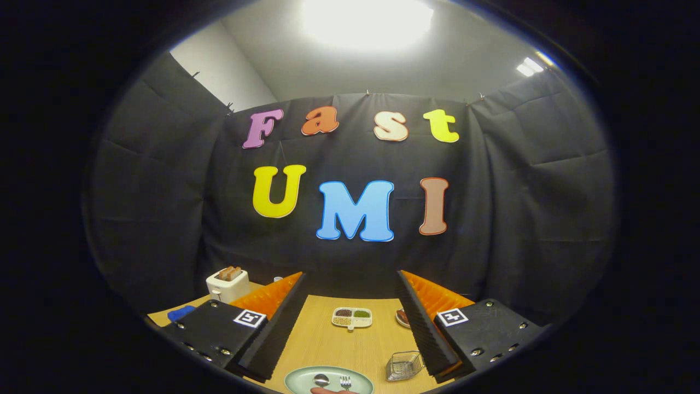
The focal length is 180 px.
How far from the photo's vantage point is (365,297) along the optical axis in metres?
0.73

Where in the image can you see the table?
(327,342)

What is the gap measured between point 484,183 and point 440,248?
1.393ft

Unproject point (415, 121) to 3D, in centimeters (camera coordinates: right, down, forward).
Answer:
(31.8, -48.9, 79.2)

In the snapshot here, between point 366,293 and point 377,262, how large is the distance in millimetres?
180

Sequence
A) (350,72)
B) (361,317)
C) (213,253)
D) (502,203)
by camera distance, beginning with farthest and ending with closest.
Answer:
(350,72) > (213,253) > (502,203) > (361,317)

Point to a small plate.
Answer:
(403, 318)

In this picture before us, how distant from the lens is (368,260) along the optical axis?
745mm

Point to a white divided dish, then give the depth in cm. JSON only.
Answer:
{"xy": [351, 318], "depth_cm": 53.3}

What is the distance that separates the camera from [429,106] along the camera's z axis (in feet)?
2.60

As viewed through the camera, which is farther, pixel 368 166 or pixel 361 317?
pixel 368 166

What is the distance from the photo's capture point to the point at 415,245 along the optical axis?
2.424ft

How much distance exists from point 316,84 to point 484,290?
2.12 metres

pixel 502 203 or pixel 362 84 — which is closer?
pixel 502 203

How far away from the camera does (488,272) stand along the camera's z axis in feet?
2.21

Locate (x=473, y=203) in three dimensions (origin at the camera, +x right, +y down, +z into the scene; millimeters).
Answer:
(562, -2, 713)

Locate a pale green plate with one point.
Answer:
[298, 379]

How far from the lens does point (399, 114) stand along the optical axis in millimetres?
799

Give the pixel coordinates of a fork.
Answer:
(345, 381)

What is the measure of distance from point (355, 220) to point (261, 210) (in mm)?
473

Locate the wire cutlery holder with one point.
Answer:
[403,365]

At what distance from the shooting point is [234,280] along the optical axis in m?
0.49

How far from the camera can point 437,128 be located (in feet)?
2.55
